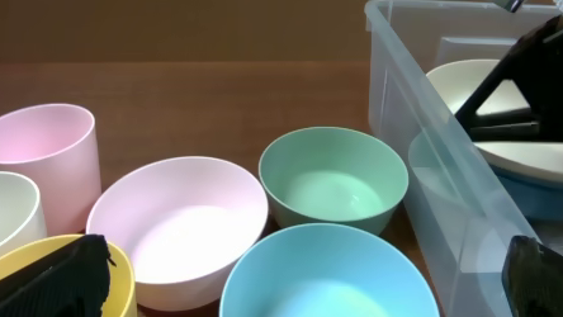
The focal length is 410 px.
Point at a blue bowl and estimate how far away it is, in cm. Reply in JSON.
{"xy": [323, 282], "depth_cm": 27.7}
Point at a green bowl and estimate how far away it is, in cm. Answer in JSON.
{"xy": [335, 179], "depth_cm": 38.1}
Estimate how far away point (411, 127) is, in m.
0.311
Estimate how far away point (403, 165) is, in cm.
33.2
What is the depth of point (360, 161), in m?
0.376
